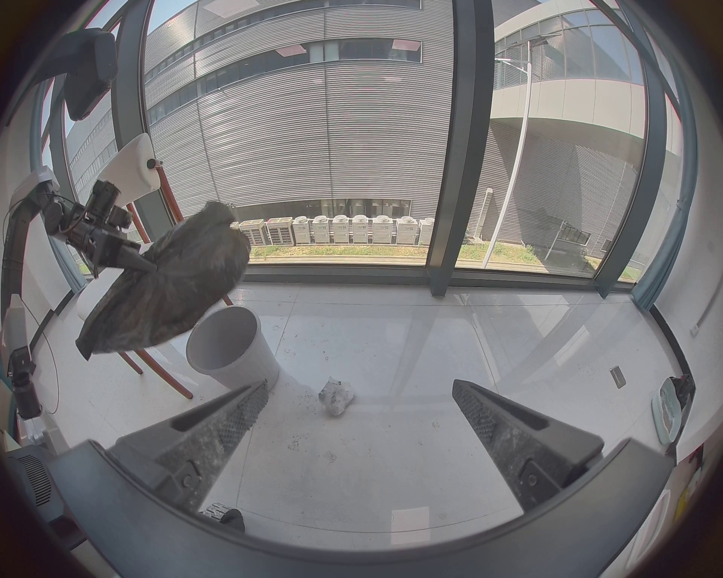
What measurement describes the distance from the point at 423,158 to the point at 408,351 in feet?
2.457

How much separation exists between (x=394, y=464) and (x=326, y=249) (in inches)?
36.09

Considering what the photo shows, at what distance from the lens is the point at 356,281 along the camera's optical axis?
0.963 m

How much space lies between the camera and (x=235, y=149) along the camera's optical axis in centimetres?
64.7

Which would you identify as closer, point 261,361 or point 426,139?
point 261,361

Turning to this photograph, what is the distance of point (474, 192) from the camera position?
57.8 cm

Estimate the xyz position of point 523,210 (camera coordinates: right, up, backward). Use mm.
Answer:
(805, 393, -744)

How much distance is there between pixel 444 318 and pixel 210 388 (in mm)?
964

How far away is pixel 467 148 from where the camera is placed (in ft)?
1.611

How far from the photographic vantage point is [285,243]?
0.962 m

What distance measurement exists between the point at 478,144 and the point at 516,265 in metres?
0.781

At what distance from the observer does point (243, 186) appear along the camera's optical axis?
0.764 m

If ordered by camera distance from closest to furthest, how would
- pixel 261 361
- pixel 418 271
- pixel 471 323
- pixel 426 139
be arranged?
pixel 261 361 < pixel 426 139 < pixel 471 323 < pixel 418 271

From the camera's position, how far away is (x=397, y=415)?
20.30 inches

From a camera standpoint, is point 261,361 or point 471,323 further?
point 471,323

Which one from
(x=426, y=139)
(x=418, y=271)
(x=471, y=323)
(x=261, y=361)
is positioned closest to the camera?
(x=261, y=361)

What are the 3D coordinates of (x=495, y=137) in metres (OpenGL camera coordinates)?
(0.548, 0.618, -0.565)

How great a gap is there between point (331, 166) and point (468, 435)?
1070mm

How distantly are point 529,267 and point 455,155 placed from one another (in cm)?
84.0

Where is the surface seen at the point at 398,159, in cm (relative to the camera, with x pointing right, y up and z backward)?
(15.2, 51.9, -68.0)

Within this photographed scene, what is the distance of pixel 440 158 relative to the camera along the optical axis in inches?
25.73

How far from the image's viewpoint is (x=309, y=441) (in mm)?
458

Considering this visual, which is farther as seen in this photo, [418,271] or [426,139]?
[418,271]
